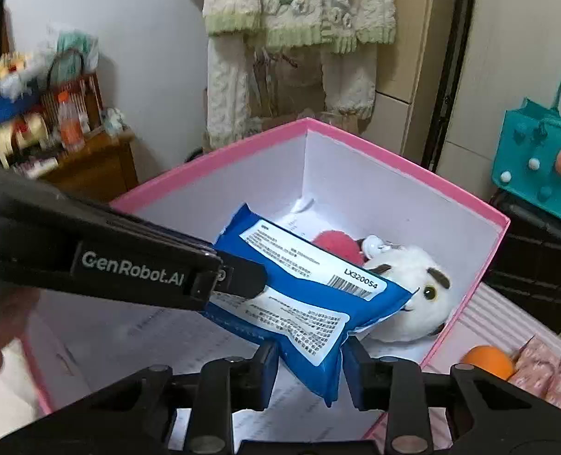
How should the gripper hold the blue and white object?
Grip it gently but firmly by its middle, without squeezing hard enough to crush or tear it.
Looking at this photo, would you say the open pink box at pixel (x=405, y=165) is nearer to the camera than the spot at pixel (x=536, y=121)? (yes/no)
yes
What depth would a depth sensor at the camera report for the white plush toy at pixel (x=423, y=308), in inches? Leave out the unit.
8.2
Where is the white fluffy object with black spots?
It is inside the open box with the pink rim, next to a red object.
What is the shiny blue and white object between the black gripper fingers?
It is a soft, flat packet with a crinkled wrapper.
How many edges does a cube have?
Twelve edges
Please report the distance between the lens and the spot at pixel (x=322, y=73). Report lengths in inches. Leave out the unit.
42.2
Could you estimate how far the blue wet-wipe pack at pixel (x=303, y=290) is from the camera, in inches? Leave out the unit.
6.6
